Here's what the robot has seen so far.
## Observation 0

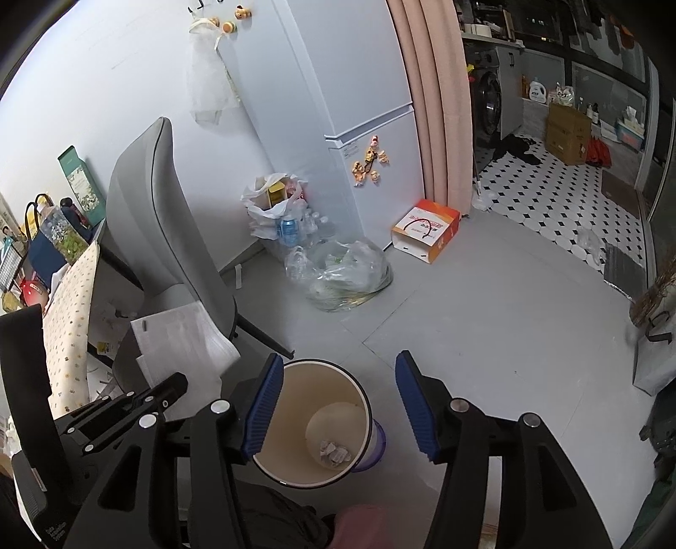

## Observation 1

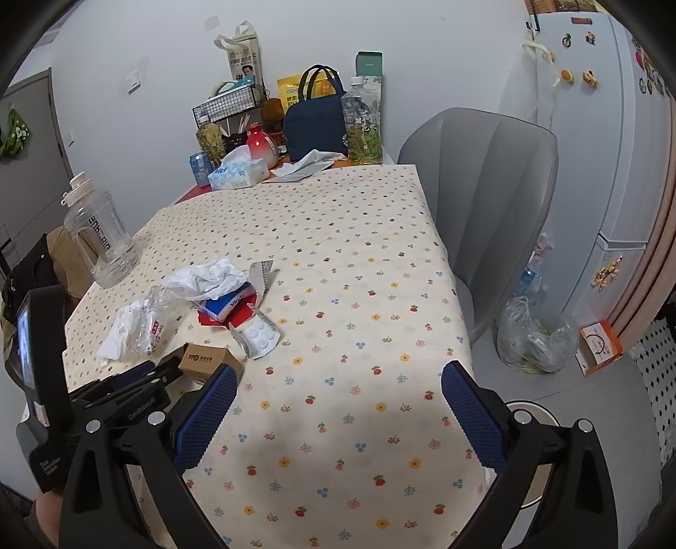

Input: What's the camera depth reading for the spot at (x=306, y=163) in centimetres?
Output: It's roughly 62.4 centimeters from the lens.
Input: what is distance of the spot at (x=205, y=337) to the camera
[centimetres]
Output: 24.5 centimeters or so.
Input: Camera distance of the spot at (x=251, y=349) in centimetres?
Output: 22.8 centimeters from the camera.
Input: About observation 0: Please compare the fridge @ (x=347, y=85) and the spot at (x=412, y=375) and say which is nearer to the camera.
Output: The spot at (x=412, y=375) is closest.
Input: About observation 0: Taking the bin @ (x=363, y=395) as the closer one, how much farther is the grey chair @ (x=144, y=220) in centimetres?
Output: 16.6 centimeters farther.
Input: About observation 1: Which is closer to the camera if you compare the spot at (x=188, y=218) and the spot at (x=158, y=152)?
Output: The spot at (x=188, y=218) is the nearer one.
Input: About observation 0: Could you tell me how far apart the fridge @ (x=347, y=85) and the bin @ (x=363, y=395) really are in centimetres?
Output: They're about 81.8 centimeters apart.
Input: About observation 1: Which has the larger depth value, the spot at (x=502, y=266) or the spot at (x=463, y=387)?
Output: Looks like the spot at (x=502, y=266).
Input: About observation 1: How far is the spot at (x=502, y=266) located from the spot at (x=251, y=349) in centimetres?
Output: Approximately 50.7 centimeters.
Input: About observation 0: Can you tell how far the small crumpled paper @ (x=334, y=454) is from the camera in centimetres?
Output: It's 53.2 centimeters away.
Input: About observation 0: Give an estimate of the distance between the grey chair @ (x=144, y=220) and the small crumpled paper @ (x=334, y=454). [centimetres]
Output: Roughly 80.7 centimeters in a straight line.
